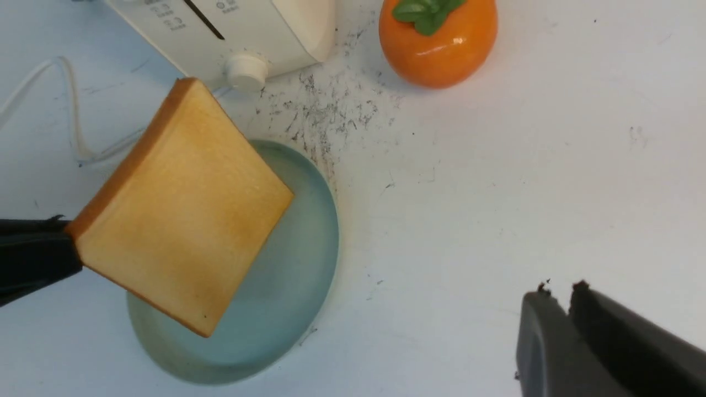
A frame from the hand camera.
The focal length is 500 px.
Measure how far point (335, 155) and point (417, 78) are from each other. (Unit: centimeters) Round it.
~9 cm.
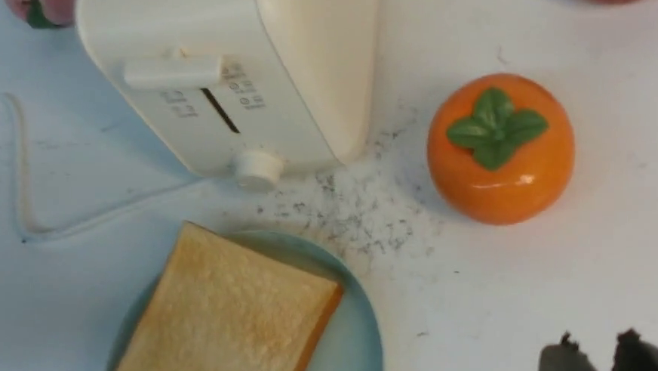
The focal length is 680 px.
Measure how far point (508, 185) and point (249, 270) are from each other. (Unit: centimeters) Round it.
~16 cm.
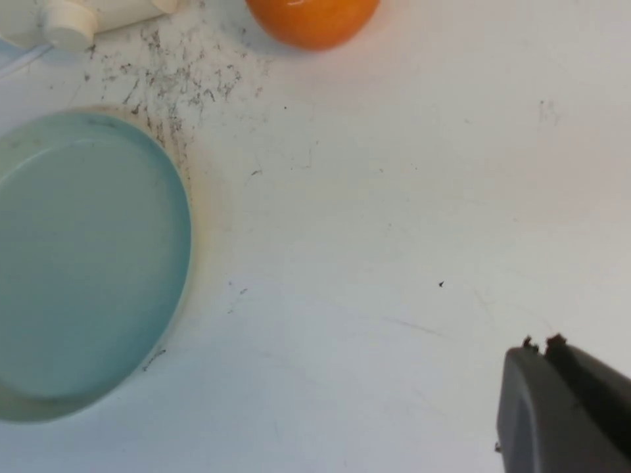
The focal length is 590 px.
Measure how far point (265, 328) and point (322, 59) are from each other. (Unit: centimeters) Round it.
~16 cm.
